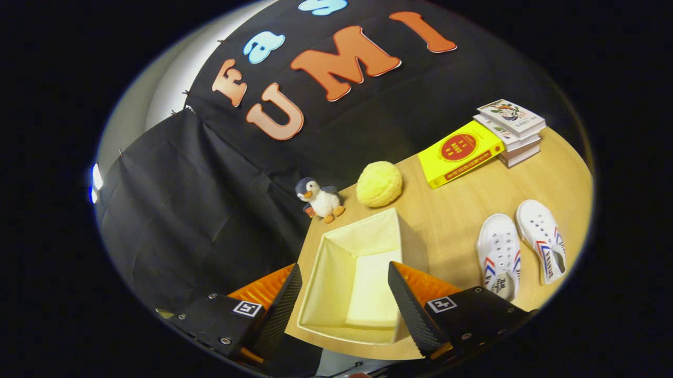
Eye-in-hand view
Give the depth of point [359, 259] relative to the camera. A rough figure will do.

Roughly 46 cm

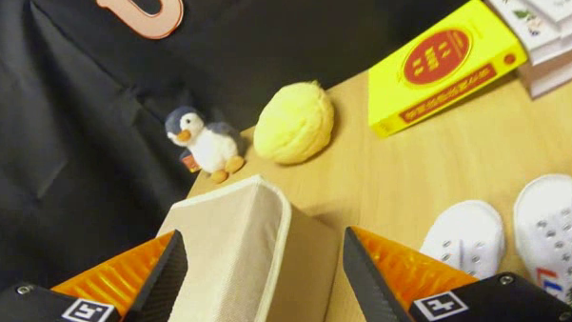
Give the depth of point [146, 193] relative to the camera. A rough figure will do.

Roughly 115 cm

